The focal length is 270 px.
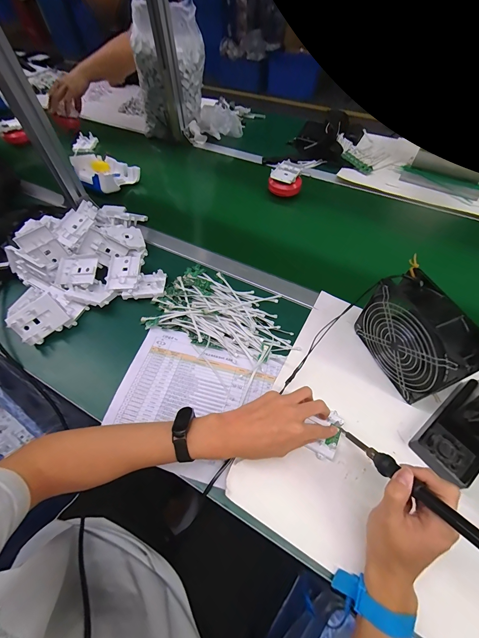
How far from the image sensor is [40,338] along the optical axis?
479mm

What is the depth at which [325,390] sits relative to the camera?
17.21 inches

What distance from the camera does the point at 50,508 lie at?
515 millimetres

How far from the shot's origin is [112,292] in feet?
1.71

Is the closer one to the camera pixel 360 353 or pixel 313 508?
pixel 313 508

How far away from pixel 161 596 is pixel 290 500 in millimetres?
236

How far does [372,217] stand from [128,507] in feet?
2.94

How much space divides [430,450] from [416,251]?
1.707 feet

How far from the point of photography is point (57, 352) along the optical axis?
50.1 centimetres

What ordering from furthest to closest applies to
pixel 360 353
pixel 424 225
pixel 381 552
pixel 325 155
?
1. pixel 325 155
2. pixel 424 225
3. pixel 360 353
4. pixel 381 552

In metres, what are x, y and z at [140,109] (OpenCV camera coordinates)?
(-0.353, -0.749, 0.949)

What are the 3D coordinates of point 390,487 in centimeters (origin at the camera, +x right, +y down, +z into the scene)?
(15.5, 17.2, 28.3)

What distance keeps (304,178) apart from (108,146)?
655 mm

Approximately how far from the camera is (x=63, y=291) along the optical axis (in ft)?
1.69

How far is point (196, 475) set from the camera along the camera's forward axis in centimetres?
37.6

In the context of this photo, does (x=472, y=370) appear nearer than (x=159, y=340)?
Yes

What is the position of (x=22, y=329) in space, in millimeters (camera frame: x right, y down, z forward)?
(-370, 17, 467)

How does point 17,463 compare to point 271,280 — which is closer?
point 17,463

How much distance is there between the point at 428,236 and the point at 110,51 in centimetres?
104.9

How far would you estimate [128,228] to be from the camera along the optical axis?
60.5 centimetres

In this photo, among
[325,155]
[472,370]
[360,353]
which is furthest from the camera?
[325,155]

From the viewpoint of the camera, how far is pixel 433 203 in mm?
675

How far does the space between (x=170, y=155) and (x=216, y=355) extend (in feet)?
2.69
